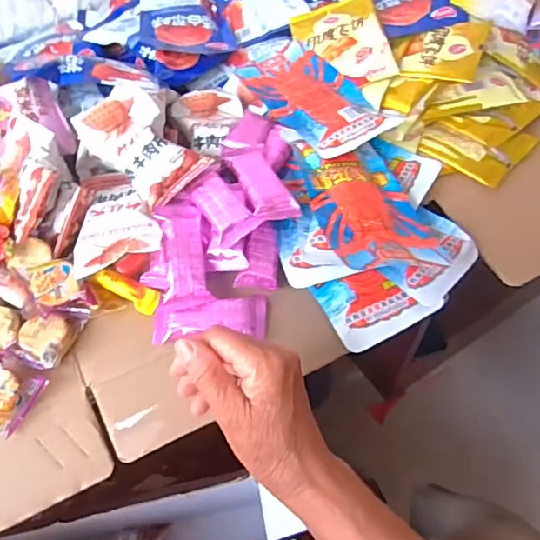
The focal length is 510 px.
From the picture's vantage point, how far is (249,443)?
1.057 feet

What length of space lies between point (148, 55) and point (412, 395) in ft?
2.28

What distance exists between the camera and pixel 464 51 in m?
0.58

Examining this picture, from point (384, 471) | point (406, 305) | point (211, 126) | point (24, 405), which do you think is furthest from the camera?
point (384, 471)

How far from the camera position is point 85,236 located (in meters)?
0.45

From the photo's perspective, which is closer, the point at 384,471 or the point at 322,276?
the point at 322,276

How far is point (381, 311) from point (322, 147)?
17.6 centimetres

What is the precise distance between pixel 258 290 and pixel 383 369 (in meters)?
0.53

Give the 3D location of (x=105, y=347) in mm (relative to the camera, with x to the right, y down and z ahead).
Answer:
(-145, 68, 448)

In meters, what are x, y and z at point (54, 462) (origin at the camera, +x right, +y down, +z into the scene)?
(-0.172, 0.153, 0.408)

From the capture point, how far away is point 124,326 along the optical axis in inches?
17.89

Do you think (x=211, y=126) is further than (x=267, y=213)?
Yes

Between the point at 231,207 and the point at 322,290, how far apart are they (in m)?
0.11

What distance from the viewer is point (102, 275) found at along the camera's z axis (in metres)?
0.46

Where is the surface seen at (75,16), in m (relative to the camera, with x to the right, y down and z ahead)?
(-0.283, -0.369, 0.719)

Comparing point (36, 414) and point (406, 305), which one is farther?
point (406, 305)

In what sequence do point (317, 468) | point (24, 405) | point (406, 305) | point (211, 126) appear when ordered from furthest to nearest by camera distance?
point (211, 126), point (406, 305), point (24, 405), point (317, 468)

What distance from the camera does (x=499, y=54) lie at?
0.60 metres

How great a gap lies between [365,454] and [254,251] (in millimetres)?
550

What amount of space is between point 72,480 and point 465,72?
55.7cm

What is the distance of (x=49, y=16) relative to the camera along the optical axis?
0.70 m

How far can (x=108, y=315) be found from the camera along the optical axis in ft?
1.50

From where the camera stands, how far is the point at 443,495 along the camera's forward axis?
55.6cm
